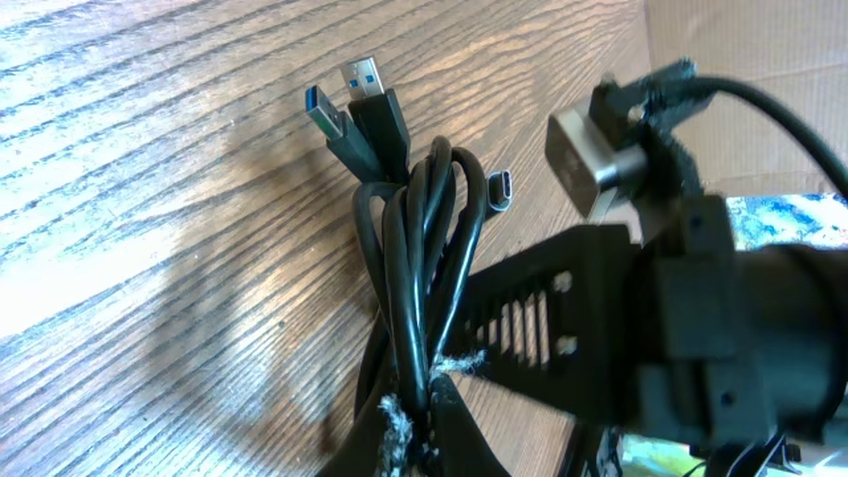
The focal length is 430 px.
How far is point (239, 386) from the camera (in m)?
0.151
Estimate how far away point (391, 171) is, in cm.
15.2
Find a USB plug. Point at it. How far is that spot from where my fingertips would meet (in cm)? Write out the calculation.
Where the fingertips would meet: at (420, 391), depth ≈ 9.5 cm
USB plug: at (375, 107), depth ≈ 13.6 cm
Ahead = object depth - fingertip depth = 13.6 - 9.5 = 4.1 cm
Right of the fingertips ≈ -1.5 cm
Down from the fingertips ≈ -7.5 cm
Distance = sqrt(ahead^2 + right^2 + down^2) = sqrt(4.1^2 + (-1.5)^2 + (-7.5)^2) = 8.7 cm
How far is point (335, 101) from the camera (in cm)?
18.6
